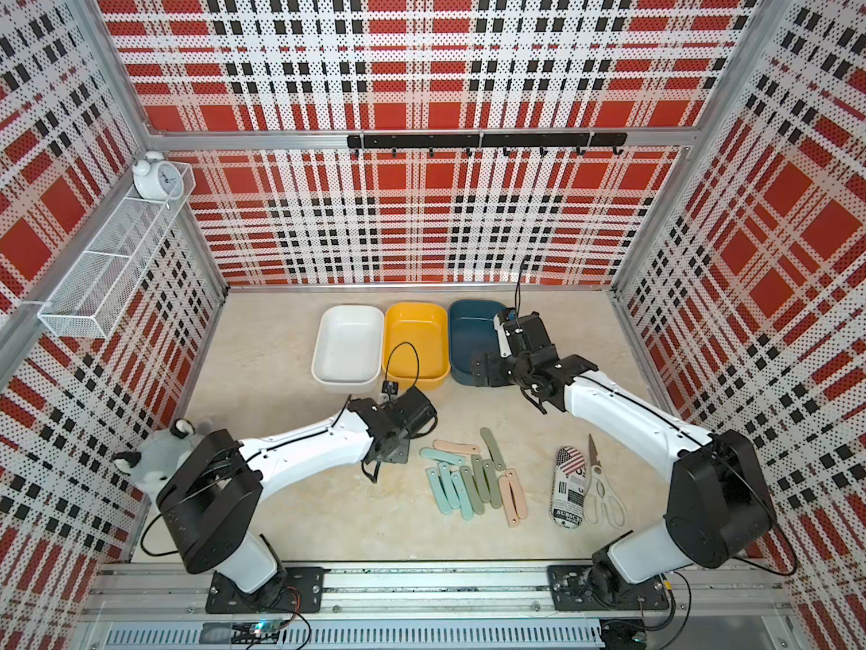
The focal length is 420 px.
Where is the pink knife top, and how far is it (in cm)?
(449, 446), 92.6 cm
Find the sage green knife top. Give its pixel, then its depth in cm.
(485, 433), 95.3 cm
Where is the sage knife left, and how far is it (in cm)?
(474, 500), 84.3 cm
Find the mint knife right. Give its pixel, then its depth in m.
(467, 512), 0.835 m
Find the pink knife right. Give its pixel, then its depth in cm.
(515, 504), 84.0 cm
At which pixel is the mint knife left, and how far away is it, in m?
(441, 496), 0.853 m
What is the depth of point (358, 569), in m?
0.78
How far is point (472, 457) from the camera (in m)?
0.91
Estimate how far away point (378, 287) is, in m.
1.32
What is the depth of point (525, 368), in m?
0.71
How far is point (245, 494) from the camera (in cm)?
42.5
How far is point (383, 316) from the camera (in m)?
1.09
